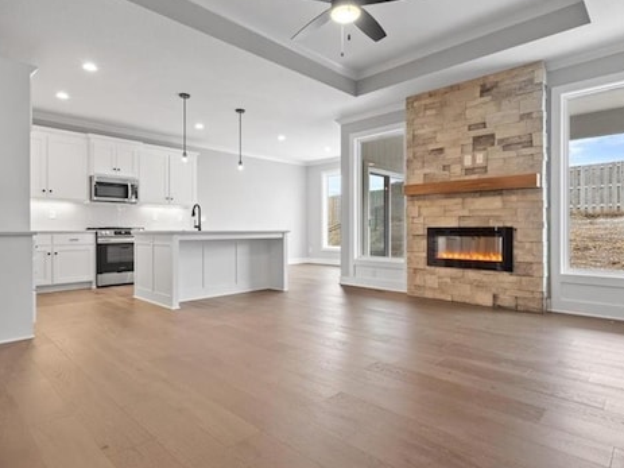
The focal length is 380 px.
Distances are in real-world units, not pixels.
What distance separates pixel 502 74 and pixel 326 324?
144 inches

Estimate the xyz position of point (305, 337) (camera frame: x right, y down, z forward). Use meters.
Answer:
(-0.06, 0.88, 3.20)

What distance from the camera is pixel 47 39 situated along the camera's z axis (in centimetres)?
377

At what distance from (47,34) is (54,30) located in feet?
0.46

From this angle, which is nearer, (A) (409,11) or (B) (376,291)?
(A) (409,11)

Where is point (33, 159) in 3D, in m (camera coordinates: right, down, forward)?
(-4.34, -1.15, 5.76)

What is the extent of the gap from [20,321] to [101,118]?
4.46 m

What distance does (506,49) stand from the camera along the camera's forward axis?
13.6 feet

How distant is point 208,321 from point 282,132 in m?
4.81

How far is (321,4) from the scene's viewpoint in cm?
377

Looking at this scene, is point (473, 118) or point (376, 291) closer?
point (473, 118)

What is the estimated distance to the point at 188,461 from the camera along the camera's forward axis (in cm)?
146

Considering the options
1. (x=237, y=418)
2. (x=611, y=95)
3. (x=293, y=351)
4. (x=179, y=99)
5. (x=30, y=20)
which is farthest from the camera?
(x=179, y=99)

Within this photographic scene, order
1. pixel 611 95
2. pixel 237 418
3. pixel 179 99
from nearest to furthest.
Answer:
pixel 237 418, pixel 611 95, pixel 179 99

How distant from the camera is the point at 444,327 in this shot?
12.0 feet

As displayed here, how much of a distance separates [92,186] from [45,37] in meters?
3.10

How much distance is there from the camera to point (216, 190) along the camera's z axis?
8.80m

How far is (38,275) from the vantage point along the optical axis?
5560 mm

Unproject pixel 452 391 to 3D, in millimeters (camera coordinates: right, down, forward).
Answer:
(789, 893, 2167)

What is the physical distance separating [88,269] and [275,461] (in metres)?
5.87

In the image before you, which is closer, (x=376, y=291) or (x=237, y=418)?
(x=237, y=418)

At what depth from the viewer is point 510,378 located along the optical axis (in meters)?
2.38

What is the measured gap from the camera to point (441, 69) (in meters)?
4.65
